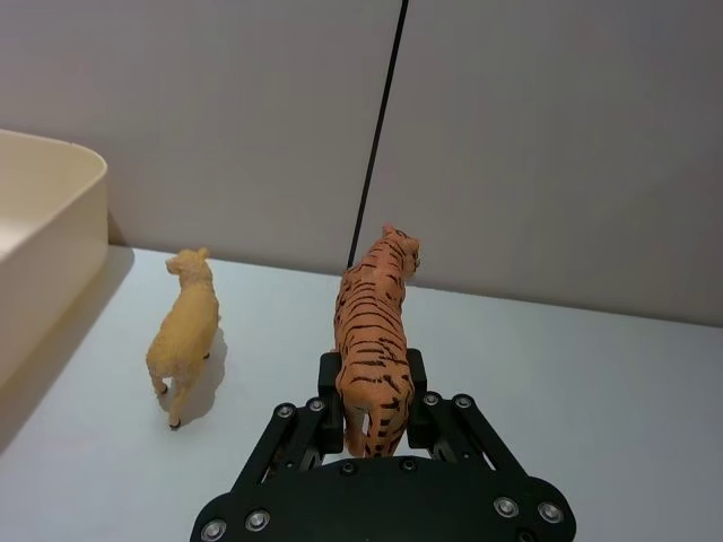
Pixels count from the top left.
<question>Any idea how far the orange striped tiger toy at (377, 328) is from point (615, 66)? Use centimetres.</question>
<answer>The vector from the orange striped tiger toy at (377, 328) to point (615, 66) has a length of 32.2cm.</answer>
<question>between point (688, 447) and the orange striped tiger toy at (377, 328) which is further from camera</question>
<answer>Checking point (688, 447) against the orange striped tiger toy at (377, 328), the farther from the camera turns out to be point (688, 447).</answer>
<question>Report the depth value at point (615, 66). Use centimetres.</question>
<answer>In this image, the depth of point (615, 66) is roughly 34.4cm.</answer>
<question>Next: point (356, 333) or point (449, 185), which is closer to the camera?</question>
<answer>Checking point (356, 333) against point (449, 185), the one with less depth is point (356, 333).</answer>
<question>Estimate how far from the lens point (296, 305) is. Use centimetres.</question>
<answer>The depth of point (296, 305) is 36.7cm.</answer>
